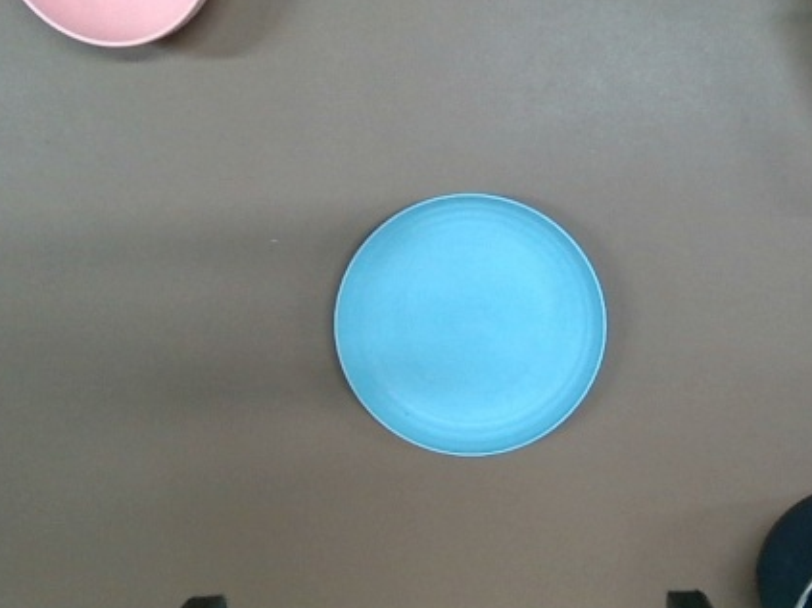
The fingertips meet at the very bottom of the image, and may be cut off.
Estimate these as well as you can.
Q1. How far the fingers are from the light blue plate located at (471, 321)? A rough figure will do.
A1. 41 centimeters.

